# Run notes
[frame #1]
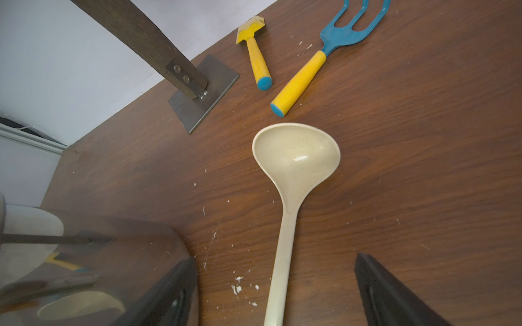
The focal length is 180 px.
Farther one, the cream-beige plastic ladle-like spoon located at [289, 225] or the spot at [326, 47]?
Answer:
The spot at [326, 47].
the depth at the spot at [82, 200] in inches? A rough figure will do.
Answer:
Roughly 19 inches.
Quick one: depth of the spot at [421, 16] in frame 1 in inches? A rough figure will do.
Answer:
Roughly 9 inches.
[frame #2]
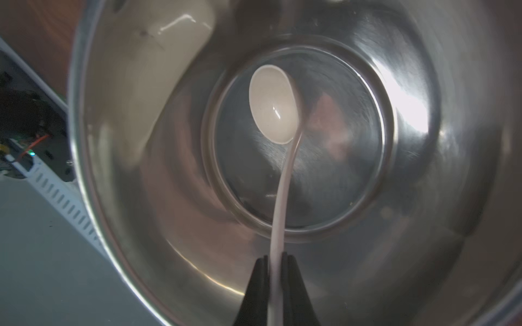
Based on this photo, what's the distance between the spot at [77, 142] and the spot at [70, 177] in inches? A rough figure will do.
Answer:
Roughly 11 inches.
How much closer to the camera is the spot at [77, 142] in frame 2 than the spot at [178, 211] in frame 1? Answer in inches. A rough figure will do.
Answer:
8 inches.
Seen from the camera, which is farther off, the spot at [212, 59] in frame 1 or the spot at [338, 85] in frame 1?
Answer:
The spot at [212, 59] in frame 1.
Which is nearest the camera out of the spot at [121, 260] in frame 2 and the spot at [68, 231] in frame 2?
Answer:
The spot at [121, 260] in frame 2.
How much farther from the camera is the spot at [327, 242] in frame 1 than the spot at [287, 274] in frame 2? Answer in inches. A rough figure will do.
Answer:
4 inches.
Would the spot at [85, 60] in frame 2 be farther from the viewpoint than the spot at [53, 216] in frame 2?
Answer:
No.
